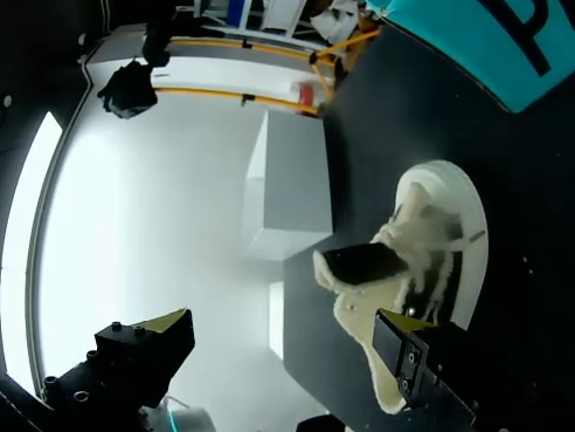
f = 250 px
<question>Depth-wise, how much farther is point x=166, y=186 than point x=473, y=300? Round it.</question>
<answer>1.48 m.</answer>
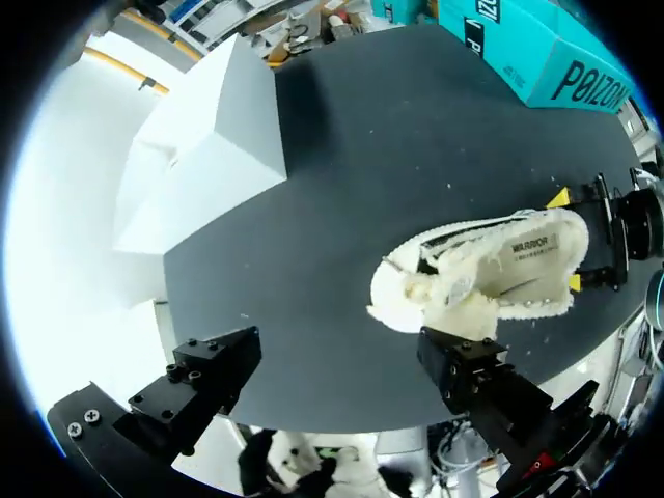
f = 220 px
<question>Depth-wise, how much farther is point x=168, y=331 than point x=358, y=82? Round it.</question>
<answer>0.41 m.</answer>
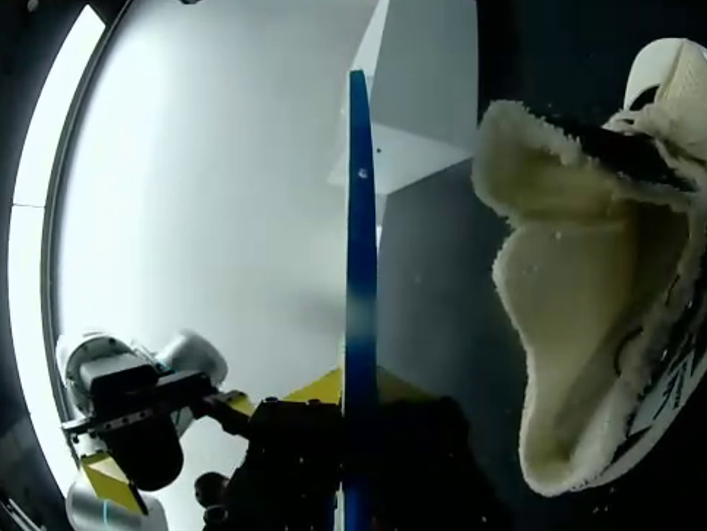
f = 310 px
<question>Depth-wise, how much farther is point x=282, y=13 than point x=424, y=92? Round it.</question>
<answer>1.00 m.</answer>
